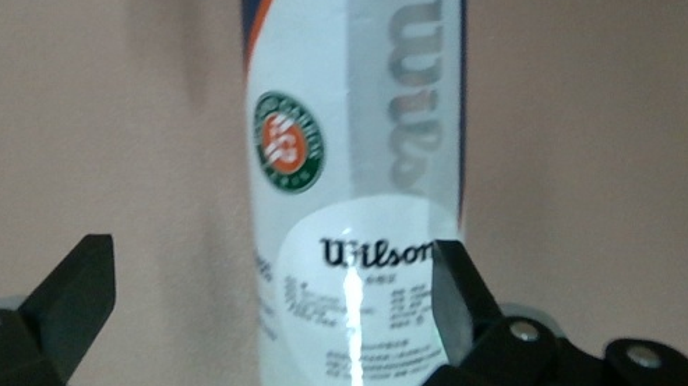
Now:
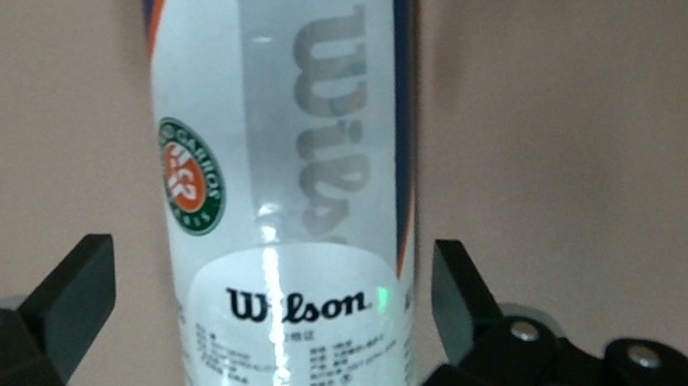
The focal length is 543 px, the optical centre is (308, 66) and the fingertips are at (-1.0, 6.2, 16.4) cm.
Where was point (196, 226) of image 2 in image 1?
[294, 185]
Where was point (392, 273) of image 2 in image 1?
[455, 226]
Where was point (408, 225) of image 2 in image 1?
[466, 184]
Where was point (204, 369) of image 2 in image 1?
[291, 319]
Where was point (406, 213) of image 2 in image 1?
[465, 174]
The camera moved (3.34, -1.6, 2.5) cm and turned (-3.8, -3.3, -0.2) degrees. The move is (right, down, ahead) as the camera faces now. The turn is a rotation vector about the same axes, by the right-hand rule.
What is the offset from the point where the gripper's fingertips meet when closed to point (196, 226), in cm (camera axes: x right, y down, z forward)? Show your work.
Same point in image 1: (294, 185)
Lens distortion: small
With the camera's turn undone = (294, 185) rotated by (3.8, 3.3, 0.2) degrees = (325, 148)
Disparity in x = 325 - 196 = 129 px
Pixels from centre = 325 - 308 = 17 px
Depth = (focal length · move right - pixels from centre · move ahead) / disparity = (543 · 3.34 - 17 · 2.5) / 129 = (1813.62 - 42.5) / 129 = 1771.12 / 129 = 13.7 cm
Right of the camera = (x - centre x) · depth / focal length = (196 - 308) · 13.7 / 543 = -2.8 cm
Down from the camera = (y - centre y) · depth / focal length = (226 - 66) · 13.7 / 543 = 4.0 cm
Offset = (right, down, depth) - fingertips = (-2.8, 4.0, 13.7) - (-1.0, 6.2, 16.4) = (-1.8, -2.2, -2.7) cm
Would closing now pinch that exact spot? no
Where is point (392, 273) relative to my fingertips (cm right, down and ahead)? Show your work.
Same point in image 1: (455, 226)
Lens distortion: small
With the camera's turn undone = (455, 226) rotated by (3.8, 3.3, 0.2) degrees = (486, 191)
Disparity in x = 486 - 392 = 94 px
Pixels from centre = 486 - 308 = 178 px
Depth = (focal length · move right - pixels from centre · move ahead) / disparity = (543 · 3.34 - 178 · 2.5) / 94 = (1813.62 - 445) / 94 = 1368.62 / 94 = 14.6 cm
Right of the camera = (x - centre x) · depth / focal length = (392 - 308) · 14.6 / 543 = 2.3 cm
Down from the camera = (y - centre y) · depth / focal length = (273 - 66) · 14.6 / 543 = 5.6 cm
Offset = (right, down, depth) - fingertips = (2.3, 5.6, 14.6) - (-1.0, 6.2, 16.4) = (3.3, -0.6, -1.8) cm
Would closing now pinch that exact spot? maybe
